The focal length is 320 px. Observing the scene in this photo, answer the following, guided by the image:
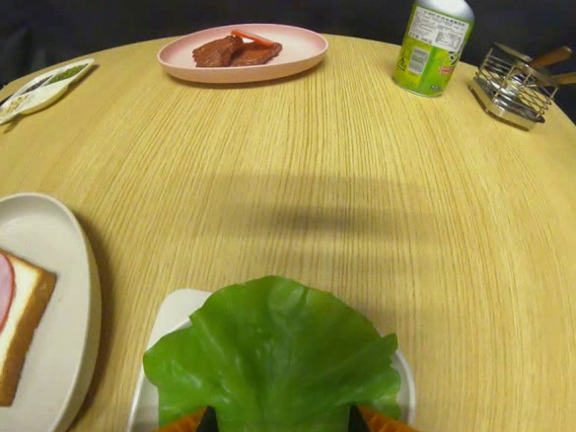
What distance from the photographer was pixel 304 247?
0.634 feet

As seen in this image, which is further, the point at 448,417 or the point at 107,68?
the point at 107,68

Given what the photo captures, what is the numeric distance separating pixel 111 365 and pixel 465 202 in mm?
264

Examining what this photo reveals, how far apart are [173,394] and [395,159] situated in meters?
0.23

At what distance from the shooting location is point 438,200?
0.705 feet

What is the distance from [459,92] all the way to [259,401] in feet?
1.33

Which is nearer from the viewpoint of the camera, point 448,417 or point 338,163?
point 448,417

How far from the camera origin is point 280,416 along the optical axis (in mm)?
112

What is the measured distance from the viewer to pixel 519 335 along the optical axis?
15.3 cm

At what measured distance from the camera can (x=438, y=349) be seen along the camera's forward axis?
0.499ft

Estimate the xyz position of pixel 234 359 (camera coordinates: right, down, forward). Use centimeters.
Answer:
(-2.4, 7.1, 12.7)

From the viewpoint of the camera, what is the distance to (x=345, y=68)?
339 mm

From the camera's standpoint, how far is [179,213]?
0.21m

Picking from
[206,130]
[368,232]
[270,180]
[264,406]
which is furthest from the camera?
[206,130]

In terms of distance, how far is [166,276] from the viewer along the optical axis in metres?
0.18

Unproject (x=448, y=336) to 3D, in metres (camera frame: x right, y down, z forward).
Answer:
(0.093, 0.074, 0.156)

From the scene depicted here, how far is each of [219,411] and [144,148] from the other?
23.7 centimetres

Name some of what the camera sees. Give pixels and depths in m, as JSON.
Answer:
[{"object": "leafy greens", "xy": [276, 361], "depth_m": 0.126}]
